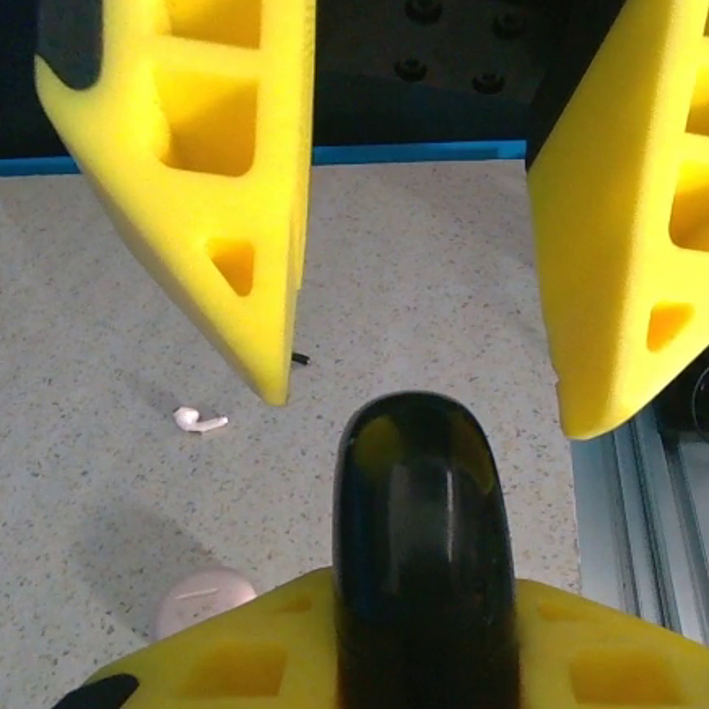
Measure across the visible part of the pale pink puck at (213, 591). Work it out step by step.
Physical size ≈ 4.3 cm
Edges: (156, 616), (246, 577)
Size in pixels = sqrt((246 - 156)^2 + (616 - 577)^2) = 98 px
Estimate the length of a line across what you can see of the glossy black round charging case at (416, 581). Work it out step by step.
Physical size ≈ 1.8 cm
Edges: (335, 586), (512, 577)
Size in pixels = sqrt((512 - 335)^2 + (586 - 577)^2) = 177 px
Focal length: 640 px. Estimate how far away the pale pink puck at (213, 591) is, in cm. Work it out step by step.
Depth = focal length * physical size / size in pixels = 640 * 4.3 / 98 = 28.1 cm
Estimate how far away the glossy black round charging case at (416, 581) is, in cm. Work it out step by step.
Depth = focal length * physical size / size in pixels = 640 * 1.8 / 177 = 6.5 cm
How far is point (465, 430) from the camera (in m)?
0.070
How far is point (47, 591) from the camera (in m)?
0.325
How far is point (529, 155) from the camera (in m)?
0.124
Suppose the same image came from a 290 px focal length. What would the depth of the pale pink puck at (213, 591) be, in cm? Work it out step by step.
Depth = focal length * physical size / size in pixels = 290 * 4.3 / 98 = 12.7 cm
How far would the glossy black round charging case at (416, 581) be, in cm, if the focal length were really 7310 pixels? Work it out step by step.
Depth = focal length * physical size / size in pixels = 7310 * 1.8 / 177 = 74.3 cm
